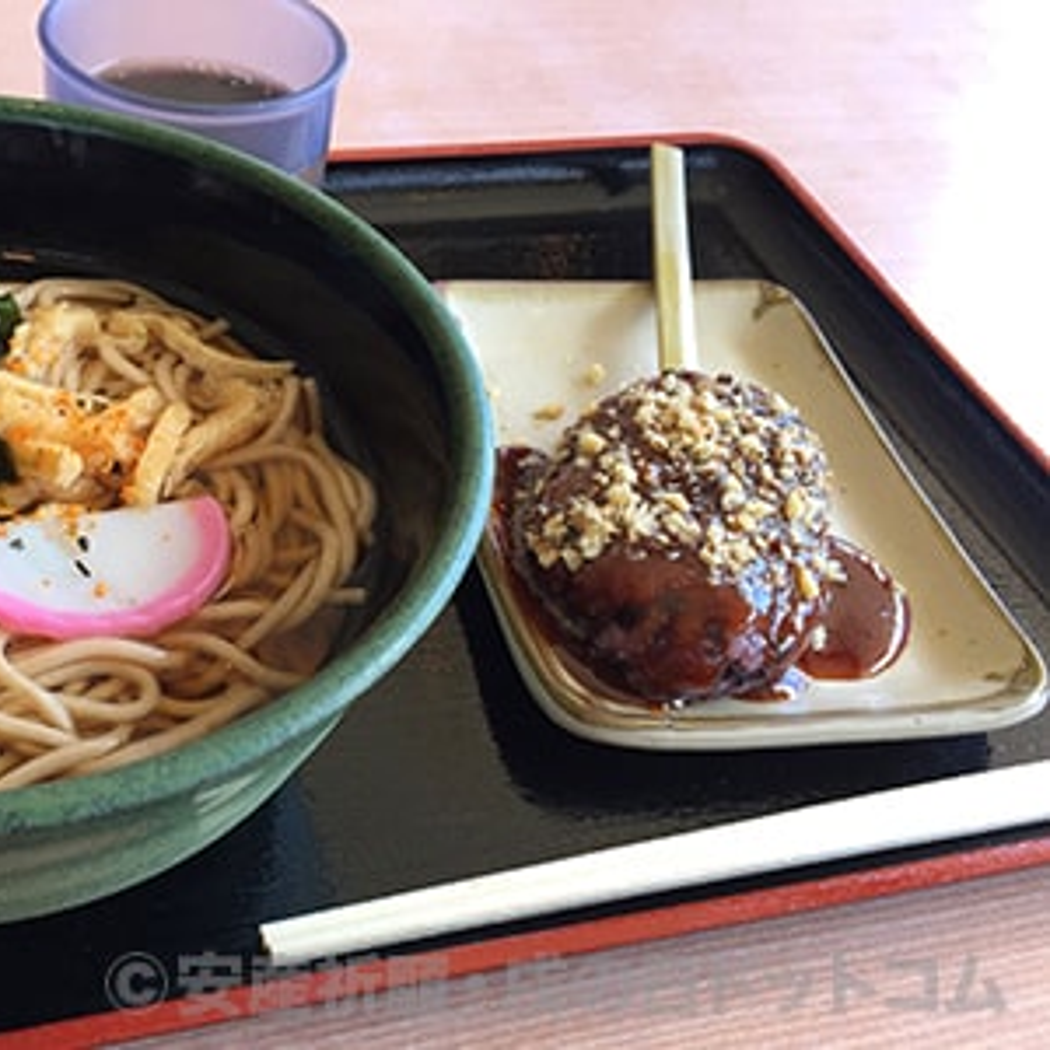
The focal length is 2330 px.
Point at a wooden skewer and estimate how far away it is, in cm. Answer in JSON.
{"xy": [673, 260], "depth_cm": 52.8}
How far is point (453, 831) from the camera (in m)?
0.421
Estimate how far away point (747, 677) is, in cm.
43.4
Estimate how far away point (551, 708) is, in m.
0.436
